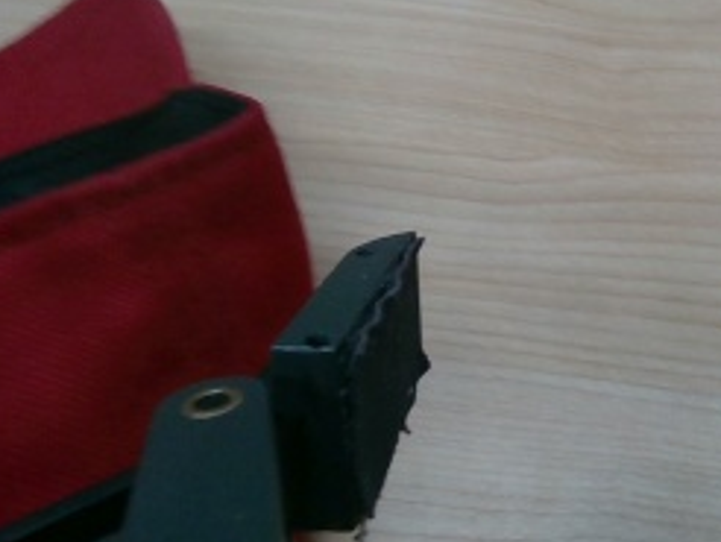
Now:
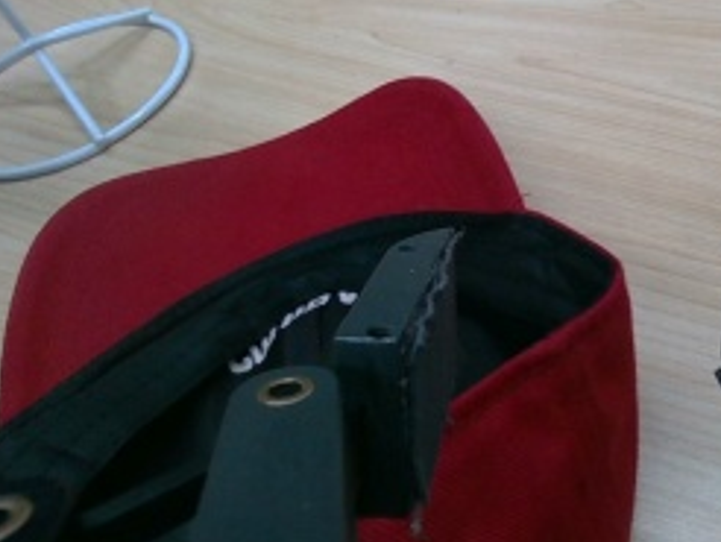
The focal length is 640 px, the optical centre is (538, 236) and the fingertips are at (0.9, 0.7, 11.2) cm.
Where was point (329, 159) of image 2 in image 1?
[1, 88]
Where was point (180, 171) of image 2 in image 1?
out of view
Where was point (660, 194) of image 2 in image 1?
[404, 94]
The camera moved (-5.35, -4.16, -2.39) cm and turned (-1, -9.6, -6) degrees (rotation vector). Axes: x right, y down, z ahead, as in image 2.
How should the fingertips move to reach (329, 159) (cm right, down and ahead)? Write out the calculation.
Same point in image 1: (1, 88)
Lens distortion: small
With the camera's turn undone = (1, 88) rotated by (1, 9.6, 6) degrees = (177, 49)
Shift in x = 177 - 329 = -152 px
Pixels from centre = 177 - 538 = -361 px
Depth = (focal length * move right - pixels from centre * move ahead) / shift = (640 * (-5.35) - (-361) * (-2.39)) / (-152) = (-3424 - 862.79) / (-152) = -4286.79 / (-152) = 28.2 cm
Right of the camera = (x - centre x) * depth / focal length = (329 - 538) * 28.2 / 640 = -9.2 cm
Down from the camera = (y - centre y) * depth / focal length = (159 - 236) * 28.2 / 640 = -3.4 cm
From the fingertips = (right, down, depth) - fingertips = (-9.2, -3.4, 28.2) - (0.9, 0.7, 11.2) = (-10.1, -4.1, 17.0) cm
Between the fingers? no
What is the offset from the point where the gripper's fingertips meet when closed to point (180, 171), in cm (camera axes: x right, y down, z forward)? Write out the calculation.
Same point in image 1: out of view, so can't triangulate
Depth by eye ≈ 28.0 cm
Right of the camera = (x - centre x) * depth / focal length = (180 - 538) * 28.0 / 640 = -15.7 cm
Down from the camera = (y - centre y) * depth / focal length = (171 - 236) * 28.0 / 640 = -2.8 cm
From the fingertips = (right, down, depth) - fingertips = (-15.7, -2.8, 28.0) - (0.9, 0.7, 11.2) = (-16.6, -3.5, 16.8) cm
Between the fingers? no
